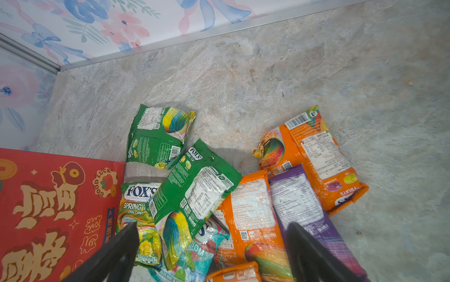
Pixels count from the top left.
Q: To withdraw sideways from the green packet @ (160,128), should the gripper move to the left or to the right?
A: right
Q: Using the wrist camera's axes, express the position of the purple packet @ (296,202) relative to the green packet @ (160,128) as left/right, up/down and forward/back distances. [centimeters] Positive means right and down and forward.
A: (22.6, 10.3, -12.5)
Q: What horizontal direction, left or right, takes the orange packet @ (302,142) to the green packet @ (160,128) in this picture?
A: left
